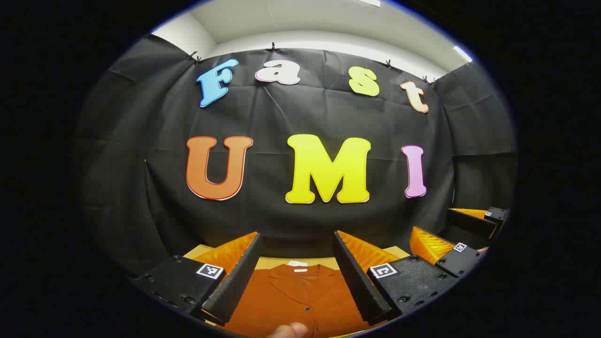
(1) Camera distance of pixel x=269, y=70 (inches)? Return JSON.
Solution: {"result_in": 22.9}
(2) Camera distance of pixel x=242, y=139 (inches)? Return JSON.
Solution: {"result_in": 22.2}
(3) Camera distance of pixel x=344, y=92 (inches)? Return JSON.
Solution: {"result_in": 23.3}
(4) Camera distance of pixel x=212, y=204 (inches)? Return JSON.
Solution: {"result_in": 21.2}
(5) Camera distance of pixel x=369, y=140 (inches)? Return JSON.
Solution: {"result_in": 23.1}
